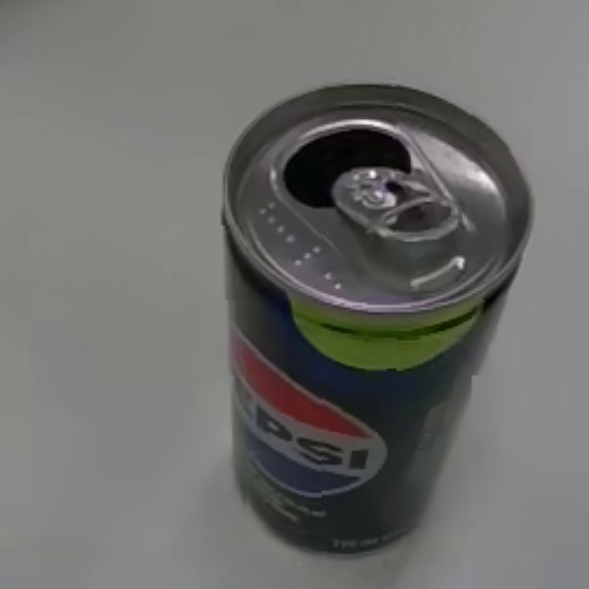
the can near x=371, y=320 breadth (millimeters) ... 48
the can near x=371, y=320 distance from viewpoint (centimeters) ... 14.6
